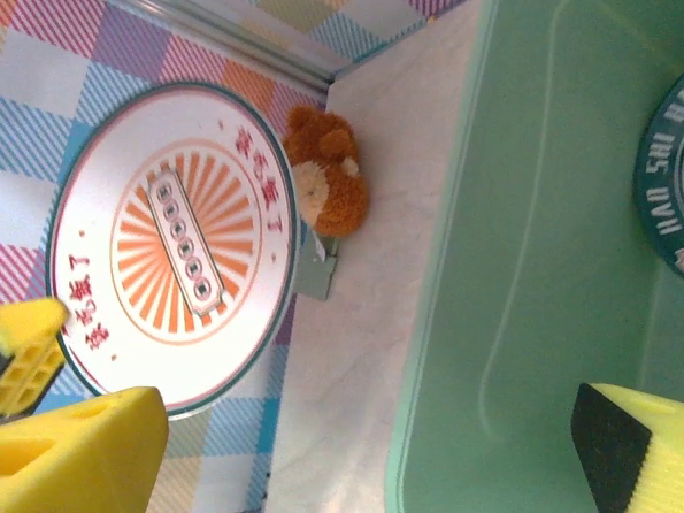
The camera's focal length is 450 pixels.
What is the projected distance from the fingertips to the plate seen at 175,239 along the approach direction (cm)?
15.6 cm
I need the approach-axis distance from the fingertips to the plastic bin seen at 550,295. (Unit: cm)
14.3 cm
Determine the left-right offset of the plate seen at 175,239 from the fingertips. (Unit: cm)
left: 10.6 cm
Give the horizontal offset in the image from the fingertips to the plastic bin seen at 550,295. (Unit: cm)
right: 10.2 cm
